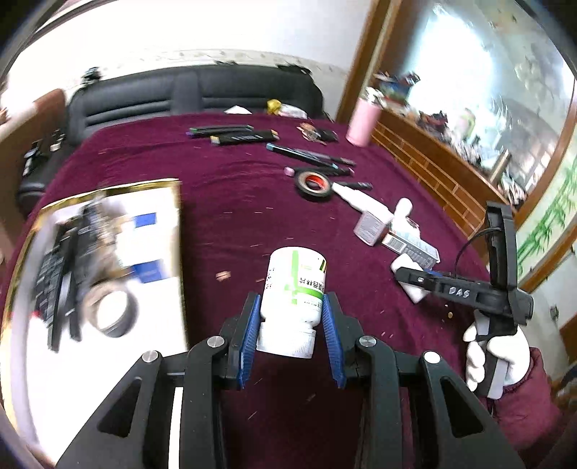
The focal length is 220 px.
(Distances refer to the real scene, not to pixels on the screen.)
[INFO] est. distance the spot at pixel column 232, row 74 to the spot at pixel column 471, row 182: 142.0 cm.
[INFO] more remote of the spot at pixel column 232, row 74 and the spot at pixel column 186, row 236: The spot at pixel column 232, row 74.
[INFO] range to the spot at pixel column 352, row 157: 49.3 cm.
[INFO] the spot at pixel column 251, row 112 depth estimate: 118.4 cm.
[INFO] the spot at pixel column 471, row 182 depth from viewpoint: 68.5 cm.
